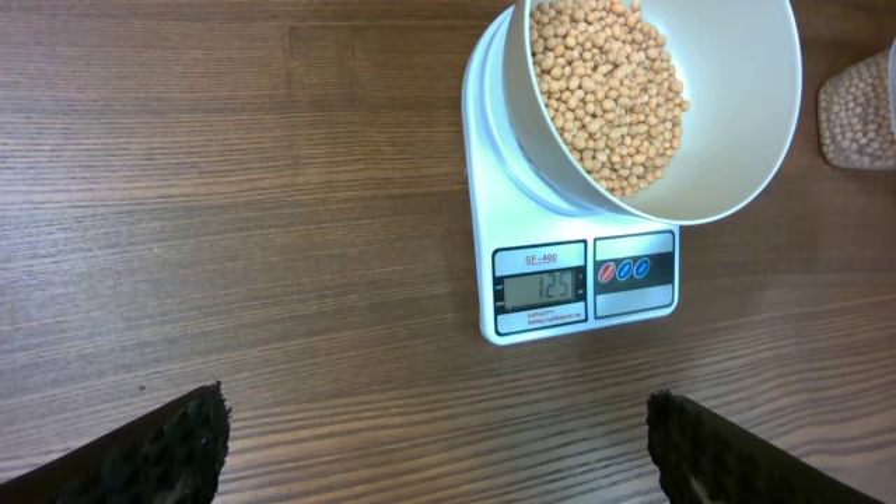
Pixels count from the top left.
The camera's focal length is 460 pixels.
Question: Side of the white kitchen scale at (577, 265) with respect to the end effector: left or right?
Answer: right

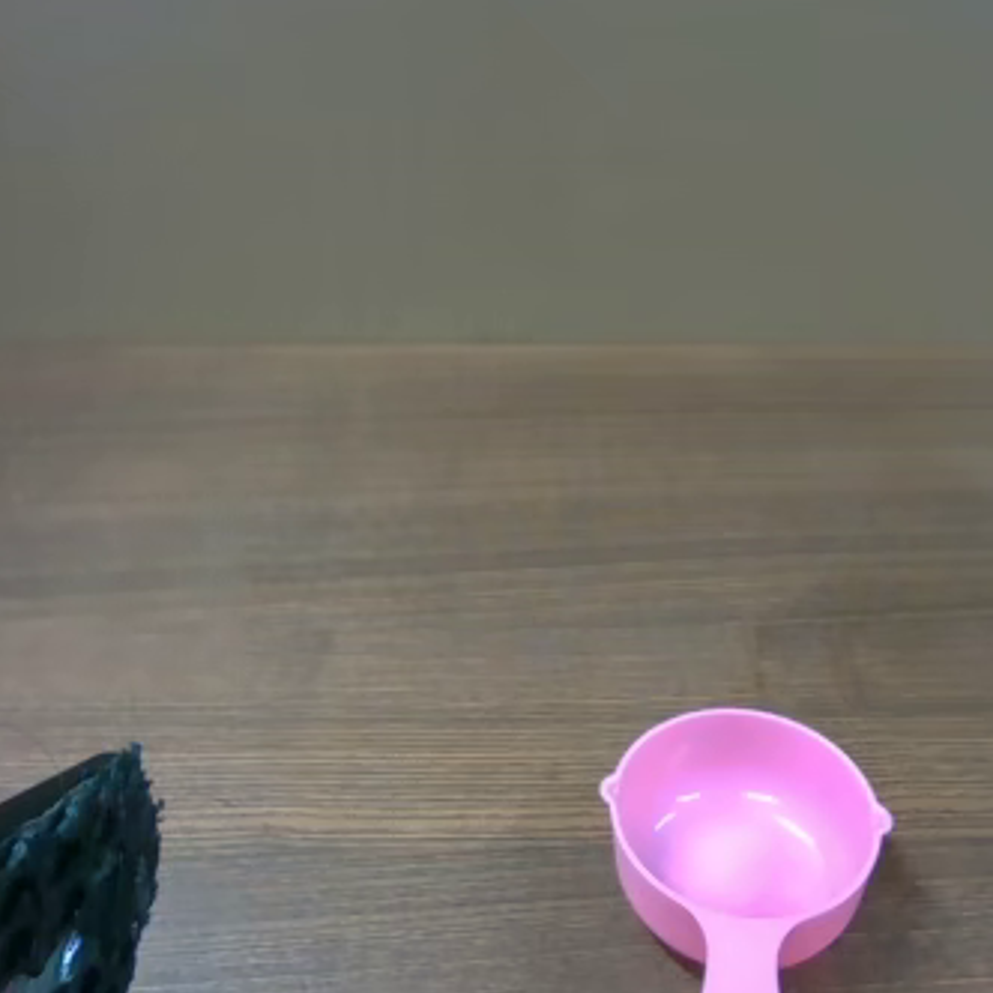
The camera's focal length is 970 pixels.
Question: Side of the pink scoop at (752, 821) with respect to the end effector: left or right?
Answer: right

